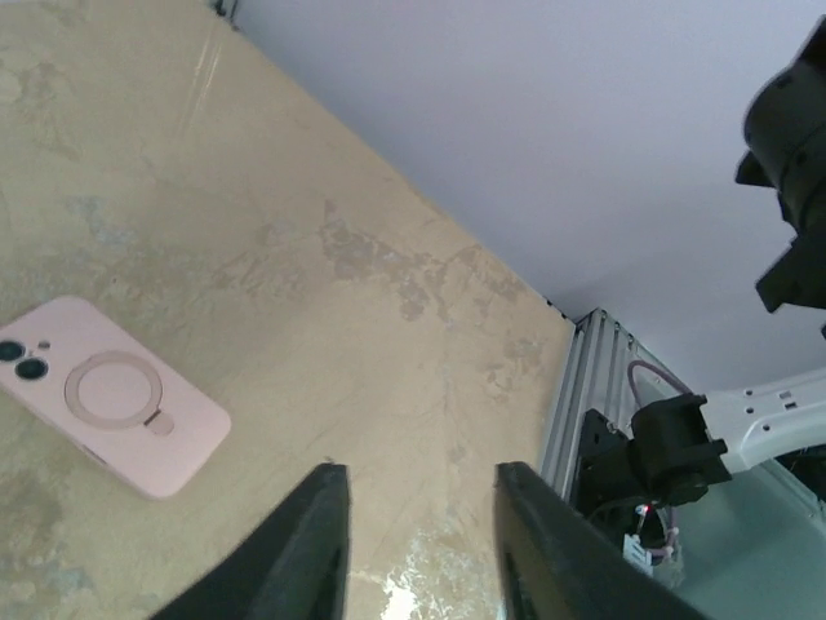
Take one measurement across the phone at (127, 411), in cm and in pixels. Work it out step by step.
Actual size: about 15.1 cm
Edge pixels: (14, 321), (199, 468)
Size in the image = sqrt((199 - 14)^2 + (468 - 321)^2) = 236 px
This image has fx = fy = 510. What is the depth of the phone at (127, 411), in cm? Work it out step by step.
Distance = focal length * actual size / size in the image = 510 * 15.1 / 236 = 32.6 cm
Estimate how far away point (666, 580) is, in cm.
53.5
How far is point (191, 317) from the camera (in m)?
0.406
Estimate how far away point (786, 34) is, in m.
0.536
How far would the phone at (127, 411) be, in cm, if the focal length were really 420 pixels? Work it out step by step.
Distance = focal length * actual size / size in the image = 420 * 15.1 / 236 = 26.9 cm
